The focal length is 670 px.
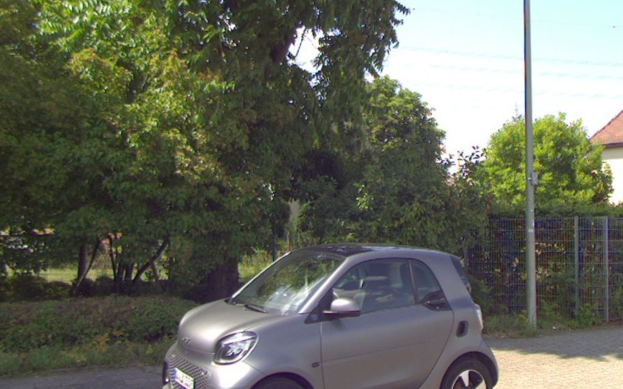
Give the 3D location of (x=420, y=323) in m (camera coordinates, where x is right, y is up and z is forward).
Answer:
(0.92, -1.04, 5.53)

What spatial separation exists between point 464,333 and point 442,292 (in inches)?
19.0

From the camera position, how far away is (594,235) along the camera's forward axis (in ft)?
40.2

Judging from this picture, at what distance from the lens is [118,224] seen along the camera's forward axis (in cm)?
950

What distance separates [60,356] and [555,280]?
8910 millimetres

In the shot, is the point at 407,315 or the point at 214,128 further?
the point at 214,128

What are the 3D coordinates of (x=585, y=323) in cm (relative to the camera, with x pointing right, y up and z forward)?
(491, -221, 1158)

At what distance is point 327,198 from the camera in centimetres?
1060

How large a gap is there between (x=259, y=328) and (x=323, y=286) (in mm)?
580

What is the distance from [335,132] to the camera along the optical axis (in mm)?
12184

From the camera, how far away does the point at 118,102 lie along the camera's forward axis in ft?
32.9

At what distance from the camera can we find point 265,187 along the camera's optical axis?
10413 mm

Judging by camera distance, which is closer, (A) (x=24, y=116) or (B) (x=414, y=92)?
(A) (x=24, y=116)

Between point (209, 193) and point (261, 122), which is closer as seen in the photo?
point (209, 193)

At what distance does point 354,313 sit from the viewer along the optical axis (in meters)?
5.26

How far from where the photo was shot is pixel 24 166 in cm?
937

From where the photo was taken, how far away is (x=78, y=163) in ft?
29.7

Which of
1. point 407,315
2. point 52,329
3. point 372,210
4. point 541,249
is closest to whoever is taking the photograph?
point 407,315

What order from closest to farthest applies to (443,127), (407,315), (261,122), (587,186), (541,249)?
1. (407,315)
2. (261,122)
3. (541,249)
4. (587,186)
5. (443,127)

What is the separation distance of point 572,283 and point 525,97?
134 inches

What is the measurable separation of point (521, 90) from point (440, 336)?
6559 millimetres

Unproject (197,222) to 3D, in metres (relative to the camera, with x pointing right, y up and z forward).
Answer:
(-1.59, -0.39, 9.62)

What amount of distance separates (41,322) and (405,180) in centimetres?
544
